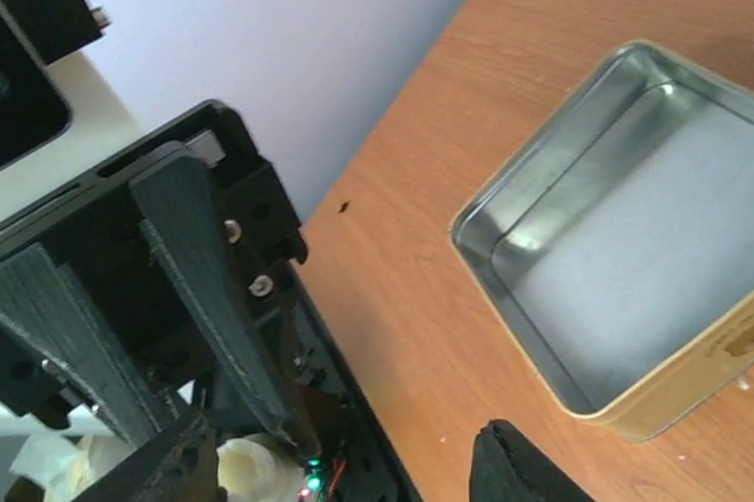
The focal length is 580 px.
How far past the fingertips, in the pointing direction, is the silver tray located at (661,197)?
Approx. 0.276 m
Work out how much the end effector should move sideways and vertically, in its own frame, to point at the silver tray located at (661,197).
0.201 m right; 0.075 m down
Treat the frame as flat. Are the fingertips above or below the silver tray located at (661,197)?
Below
